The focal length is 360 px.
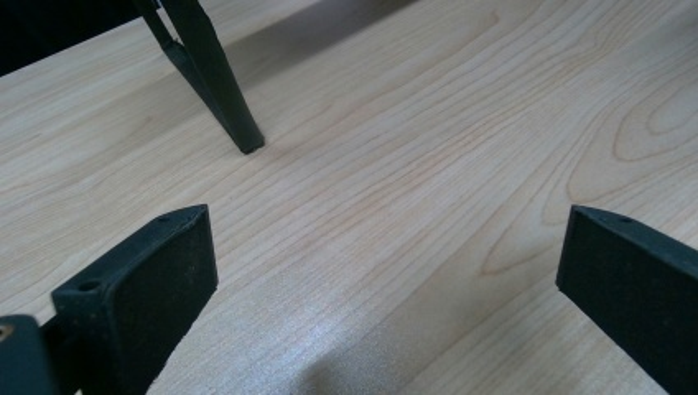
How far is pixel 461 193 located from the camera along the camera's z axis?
6.02 inches

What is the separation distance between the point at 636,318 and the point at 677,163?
0.11 m

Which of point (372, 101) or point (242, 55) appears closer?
point (372, 101)

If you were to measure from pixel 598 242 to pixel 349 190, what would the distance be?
0.355 ft

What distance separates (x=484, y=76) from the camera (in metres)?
0.20

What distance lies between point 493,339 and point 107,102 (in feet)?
1.05

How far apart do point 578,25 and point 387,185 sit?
0.531ft

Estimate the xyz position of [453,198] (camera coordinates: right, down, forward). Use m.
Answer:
(0.044, 0.000, 0.152)

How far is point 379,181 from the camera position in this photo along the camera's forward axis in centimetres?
16.7

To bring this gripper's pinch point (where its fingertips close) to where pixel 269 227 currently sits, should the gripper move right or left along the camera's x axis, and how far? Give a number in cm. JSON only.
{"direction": "left", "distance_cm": 4.6}

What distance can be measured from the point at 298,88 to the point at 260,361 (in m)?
0.17

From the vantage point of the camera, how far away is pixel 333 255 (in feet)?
0.48

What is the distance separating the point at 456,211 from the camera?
0.485ft

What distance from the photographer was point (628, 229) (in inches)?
2.75

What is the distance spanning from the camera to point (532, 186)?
147 millimetres

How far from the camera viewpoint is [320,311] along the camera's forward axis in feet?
0.43

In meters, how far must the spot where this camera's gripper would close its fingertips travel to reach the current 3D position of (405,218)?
0.04

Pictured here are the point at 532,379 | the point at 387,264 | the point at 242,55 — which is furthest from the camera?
the point at 242,55

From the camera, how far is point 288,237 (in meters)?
0.16

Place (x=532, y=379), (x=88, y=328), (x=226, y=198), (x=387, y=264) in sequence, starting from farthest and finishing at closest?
(x=226, y=198), (x=387, y=264), (x=532, y=379), (x=88, y=328)

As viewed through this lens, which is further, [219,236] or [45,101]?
[45,101]

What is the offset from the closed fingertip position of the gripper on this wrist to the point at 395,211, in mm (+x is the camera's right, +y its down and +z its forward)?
(11, -2, 41)

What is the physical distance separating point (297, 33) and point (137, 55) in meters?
0.17

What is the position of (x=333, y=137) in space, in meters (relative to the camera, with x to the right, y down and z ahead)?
(-0.009, -0.033, 0.195)

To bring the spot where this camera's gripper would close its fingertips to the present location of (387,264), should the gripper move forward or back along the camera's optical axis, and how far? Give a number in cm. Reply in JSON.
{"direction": "forward", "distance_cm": 2.6}

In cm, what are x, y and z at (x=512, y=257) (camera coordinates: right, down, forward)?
(5.9, 2.2, 13.0)

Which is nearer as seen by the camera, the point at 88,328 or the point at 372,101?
the point at 88,328
